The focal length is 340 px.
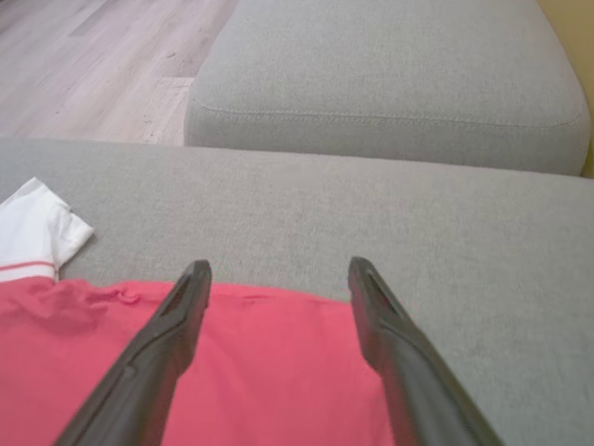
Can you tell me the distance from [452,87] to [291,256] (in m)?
0.329

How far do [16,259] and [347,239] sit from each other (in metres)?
0.277

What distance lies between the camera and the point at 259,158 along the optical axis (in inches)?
14.49

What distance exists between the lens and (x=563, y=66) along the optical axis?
0.477m

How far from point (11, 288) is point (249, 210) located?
0.198m

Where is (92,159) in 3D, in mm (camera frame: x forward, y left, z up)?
(371, 230, 71)

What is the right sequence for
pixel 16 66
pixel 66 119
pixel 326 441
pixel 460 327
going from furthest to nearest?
pixel 16 66, pixel 66 119, pixel 460 327, pixel 326 441

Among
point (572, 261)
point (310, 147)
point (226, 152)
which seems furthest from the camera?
point (310, 147)

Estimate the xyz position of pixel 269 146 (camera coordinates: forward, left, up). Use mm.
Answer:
(477, 38, 105)

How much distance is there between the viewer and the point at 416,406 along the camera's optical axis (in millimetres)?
65

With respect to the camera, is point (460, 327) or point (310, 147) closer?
point (460, 327)

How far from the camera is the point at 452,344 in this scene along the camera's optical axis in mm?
221

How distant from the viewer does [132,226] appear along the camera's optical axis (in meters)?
0.292

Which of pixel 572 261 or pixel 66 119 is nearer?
pixel 572 261

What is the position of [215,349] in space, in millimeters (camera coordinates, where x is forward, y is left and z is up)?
(212, 52, -81)

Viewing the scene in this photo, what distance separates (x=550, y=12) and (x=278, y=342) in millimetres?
748

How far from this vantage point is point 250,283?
0.250m

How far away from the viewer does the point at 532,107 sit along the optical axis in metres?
0.432

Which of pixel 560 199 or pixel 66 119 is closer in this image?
pixel 560 199

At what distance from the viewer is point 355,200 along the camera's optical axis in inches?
12.17

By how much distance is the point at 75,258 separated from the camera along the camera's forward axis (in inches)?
10.69

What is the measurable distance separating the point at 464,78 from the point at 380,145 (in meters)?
0.130
